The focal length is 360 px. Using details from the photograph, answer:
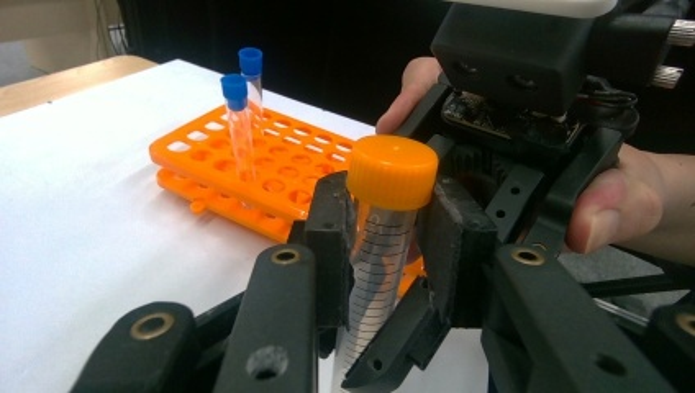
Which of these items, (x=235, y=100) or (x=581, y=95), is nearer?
(x=581, y=95)

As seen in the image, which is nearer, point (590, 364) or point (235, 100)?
point (590, 364)

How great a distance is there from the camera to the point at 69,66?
1.645 metres

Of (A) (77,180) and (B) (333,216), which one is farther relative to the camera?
(A) (77,180)

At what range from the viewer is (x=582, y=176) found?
10.9 centimetres

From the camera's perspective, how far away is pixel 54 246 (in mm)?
252

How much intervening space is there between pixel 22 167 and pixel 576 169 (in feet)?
1.323

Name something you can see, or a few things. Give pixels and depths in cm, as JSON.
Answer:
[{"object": "orange rack", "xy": [271, 169], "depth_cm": 28.7}, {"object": "tube", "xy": [377, 246], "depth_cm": 9.1}]

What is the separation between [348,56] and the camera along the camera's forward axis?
1037 millimetres

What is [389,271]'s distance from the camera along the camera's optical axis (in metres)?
0.094

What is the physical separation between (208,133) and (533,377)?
1.012 feet

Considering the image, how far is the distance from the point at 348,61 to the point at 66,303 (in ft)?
3.155

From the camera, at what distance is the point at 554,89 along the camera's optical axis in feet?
0.321

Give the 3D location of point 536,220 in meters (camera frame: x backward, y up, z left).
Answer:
(-0.109, -0.007, -0.058)

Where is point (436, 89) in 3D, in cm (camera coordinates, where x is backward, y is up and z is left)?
(-14.7, 4.4, -3.7)

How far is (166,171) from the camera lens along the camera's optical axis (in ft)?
0.984

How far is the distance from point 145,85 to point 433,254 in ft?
1.596

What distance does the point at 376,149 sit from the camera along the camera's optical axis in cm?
8.9
